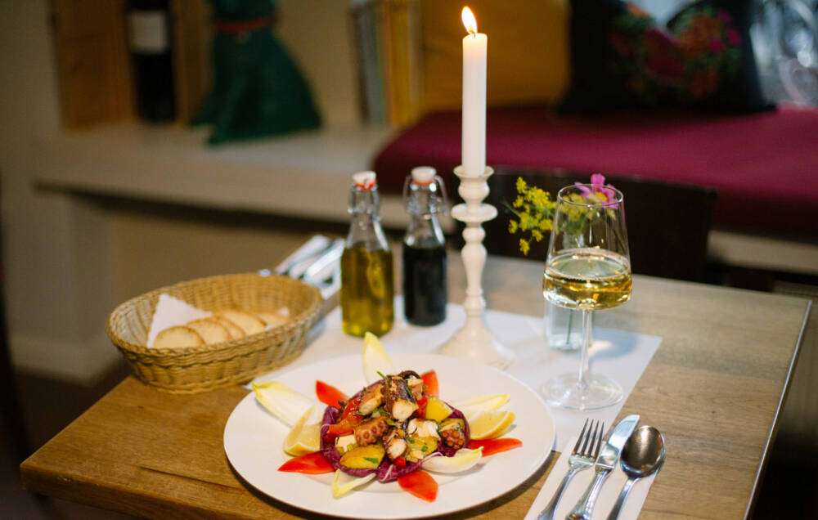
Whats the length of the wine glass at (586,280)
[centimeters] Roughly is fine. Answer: 22cm
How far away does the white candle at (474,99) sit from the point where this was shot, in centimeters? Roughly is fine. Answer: 138cm
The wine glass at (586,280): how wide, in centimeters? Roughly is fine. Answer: 9cm
